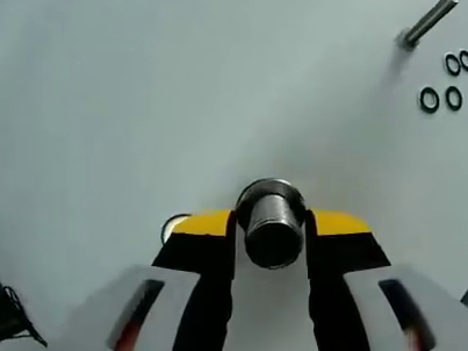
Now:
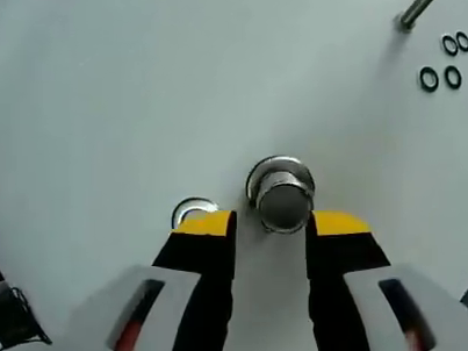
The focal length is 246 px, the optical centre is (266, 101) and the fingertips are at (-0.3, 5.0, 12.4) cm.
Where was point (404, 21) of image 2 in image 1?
[409, 38]
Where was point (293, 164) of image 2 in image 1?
[284, 187]
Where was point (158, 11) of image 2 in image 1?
[156, 12]
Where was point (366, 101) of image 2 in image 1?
[365, 120]
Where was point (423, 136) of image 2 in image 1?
[420, 157]
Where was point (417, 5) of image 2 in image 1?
[423, 23]
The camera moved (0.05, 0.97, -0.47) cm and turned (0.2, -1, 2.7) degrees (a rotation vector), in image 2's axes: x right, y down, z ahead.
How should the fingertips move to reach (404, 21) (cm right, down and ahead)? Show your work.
In image 1: (409, 38)
Lens distortion: too large to triangulate
Depth ≈ 15.5 cm
Right of the camera ≈ 10.3 cm
Down from the camera ≈ -5.9 cm
Offset = (right, down, depth) - fingertips = (10.3, -5.9, 15.5) - (-0.3, 5.0, 12.4) = (10.6, -10.9, 3.1) cm
Is that point where the fingertips would close? no
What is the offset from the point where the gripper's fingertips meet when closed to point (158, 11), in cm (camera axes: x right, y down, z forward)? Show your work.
In image 1: (156, 12)
Lens distortion: too large to triangulate
Depth ≈ 17.2 cm
Right of the camera ≈ -8.5 cm
Down from the camera ≈ -7.1 cm
Offset = (right, down, depth) - fingertips = (-8.5, -7.1, 17.2) - (-0.3, 5.0, 12.4) = (-8.2, -12.1, 4.8) cm
Is that point where the fingertips would close? no
